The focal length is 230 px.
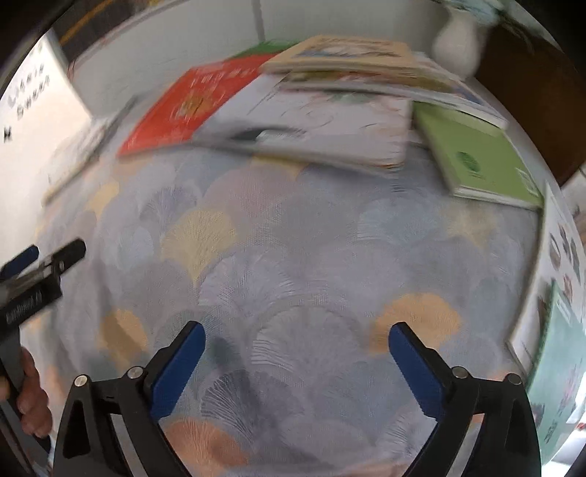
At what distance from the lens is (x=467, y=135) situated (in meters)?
0.12

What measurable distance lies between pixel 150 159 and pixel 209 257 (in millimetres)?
111

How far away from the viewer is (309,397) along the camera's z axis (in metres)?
0.08

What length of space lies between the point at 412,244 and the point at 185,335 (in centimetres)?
11.5

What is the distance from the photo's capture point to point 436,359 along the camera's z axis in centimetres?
6.3

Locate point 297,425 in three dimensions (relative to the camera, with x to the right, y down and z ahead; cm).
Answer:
(0.1, 7.2, 7.9)

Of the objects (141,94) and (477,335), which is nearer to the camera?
(477,335)

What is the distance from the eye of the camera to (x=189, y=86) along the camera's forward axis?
17.7 cm

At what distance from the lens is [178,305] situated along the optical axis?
10.1 centimetres

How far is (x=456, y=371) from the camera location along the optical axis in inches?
2.19

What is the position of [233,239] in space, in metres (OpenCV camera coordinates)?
(-0.031, -0.010, 0.112)

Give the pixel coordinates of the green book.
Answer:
(483, 161)

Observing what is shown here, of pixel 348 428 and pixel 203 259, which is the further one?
pixel 203 259

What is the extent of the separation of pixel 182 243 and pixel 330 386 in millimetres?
103

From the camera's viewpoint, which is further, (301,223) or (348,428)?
(301,223)

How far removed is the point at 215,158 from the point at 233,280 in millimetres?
85

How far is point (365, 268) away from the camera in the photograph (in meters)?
0.10

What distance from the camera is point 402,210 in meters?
0.11
